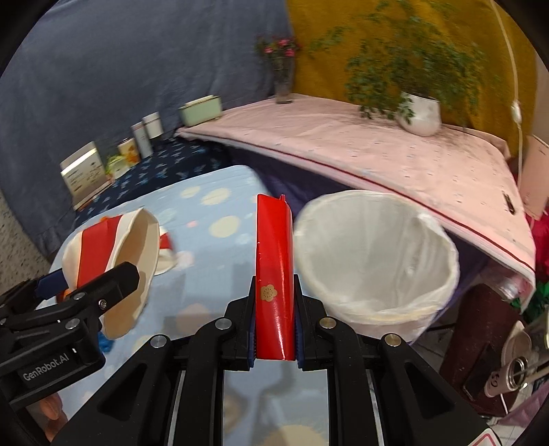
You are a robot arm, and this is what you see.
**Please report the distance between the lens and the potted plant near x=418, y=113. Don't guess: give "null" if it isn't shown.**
0.48 m

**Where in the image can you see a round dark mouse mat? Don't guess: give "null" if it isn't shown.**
null

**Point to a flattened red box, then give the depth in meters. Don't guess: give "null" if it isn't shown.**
x=274, y=270, 0.10 m

